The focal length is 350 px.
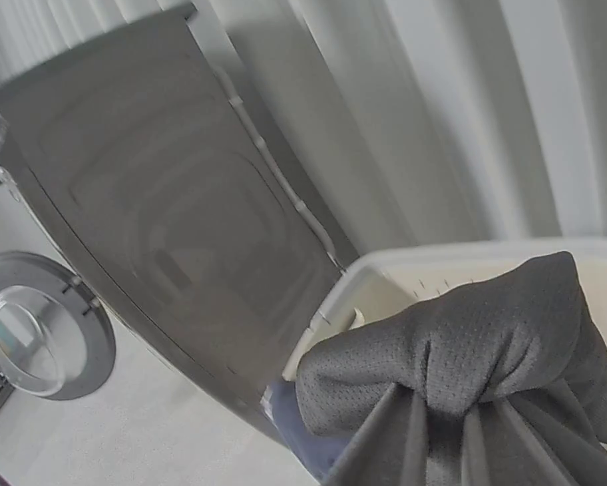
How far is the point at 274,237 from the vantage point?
2.425 ft

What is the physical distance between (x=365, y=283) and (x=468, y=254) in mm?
169

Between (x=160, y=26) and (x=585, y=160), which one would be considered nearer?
(x=585, y=160)

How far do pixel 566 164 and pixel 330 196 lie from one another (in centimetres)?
56.9

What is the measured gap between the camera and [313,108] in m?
0.789

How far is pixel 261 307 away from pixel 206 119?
0.369 m

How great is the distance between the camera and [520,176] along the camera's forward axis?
0.559 m

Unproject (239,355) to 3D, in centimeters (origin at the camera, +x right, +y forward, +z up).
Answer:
(-12.6, 68.2, -21.2)

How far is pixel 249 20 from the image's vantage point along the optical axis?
69.6 cm

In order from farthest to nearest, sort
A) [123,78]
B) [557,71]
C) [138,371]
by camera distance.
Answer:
[138,371], [123,78], [557,71]

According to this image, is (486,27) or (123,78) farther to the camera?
(123,78)

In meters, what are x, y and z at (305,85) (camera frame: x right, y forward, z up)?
(-0.012, 0.765, 0.358)

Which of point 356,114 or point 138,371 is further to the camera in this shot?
point 138,371

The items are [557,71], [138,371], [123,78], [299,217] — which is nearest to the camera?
[557,71]

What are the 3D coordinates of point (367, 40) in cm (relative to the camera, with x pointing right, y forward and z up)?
(10.2, 59.3, 38.7)

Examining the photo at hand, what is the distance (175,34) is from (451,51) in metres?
0.500

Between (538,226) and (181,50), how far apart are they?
0.798 metres

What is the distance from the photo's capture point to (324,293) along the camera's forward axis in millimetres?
820

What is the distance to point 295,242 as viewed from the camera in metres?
0.774

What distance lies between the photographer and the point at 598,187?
0.435 metres

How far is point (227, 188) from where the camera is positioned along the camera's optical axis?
675mm

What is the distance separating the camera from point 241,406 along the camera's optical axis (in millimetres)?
676

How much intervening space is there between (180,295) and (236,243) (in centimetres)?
14.1
